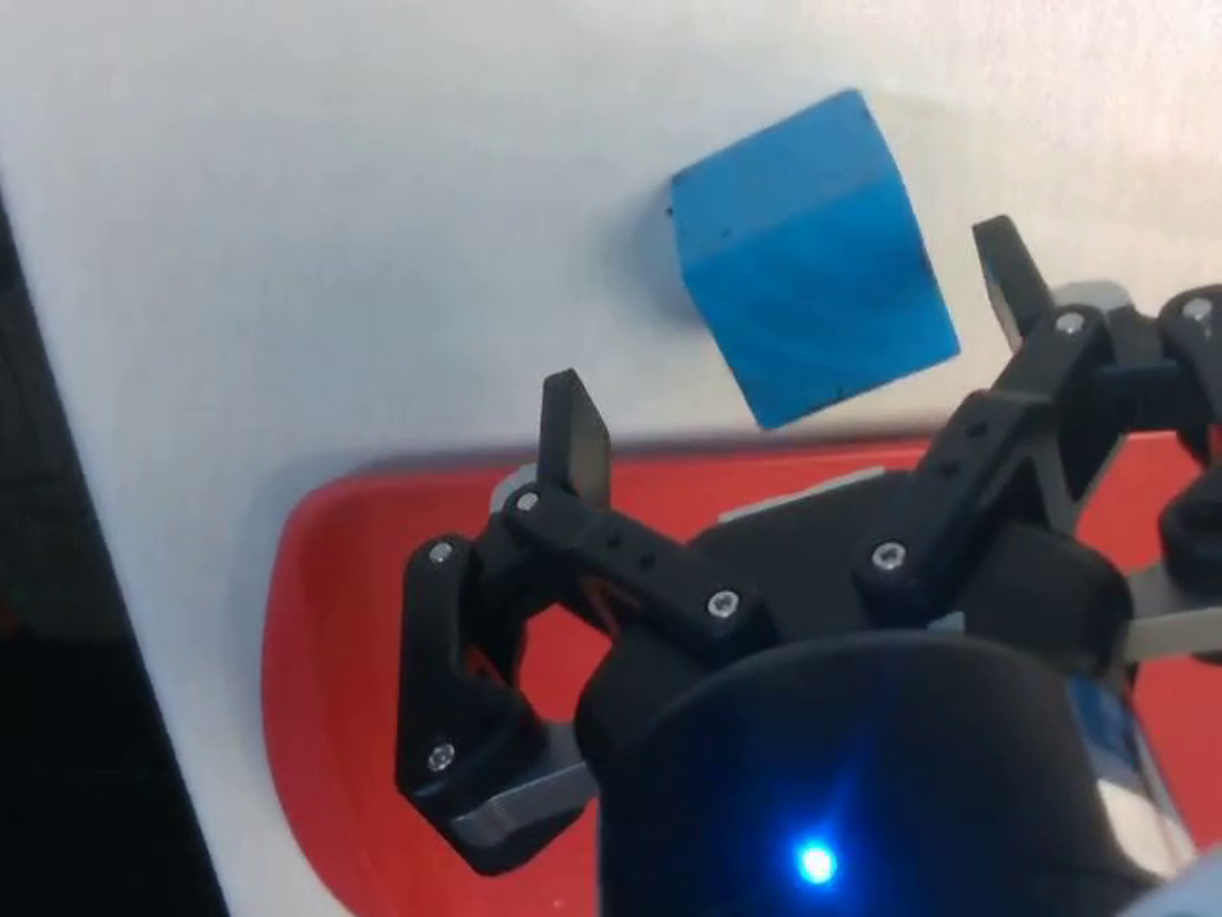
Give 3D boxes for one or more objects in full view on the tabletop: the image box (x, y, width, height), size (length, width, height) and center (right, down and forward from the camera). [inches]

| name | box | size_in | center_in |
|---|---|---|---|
| blue cube | [672, 92, 287, 336] | [1.9, 1.9, 2.0] | [1.8, -1.9, 10.8] |

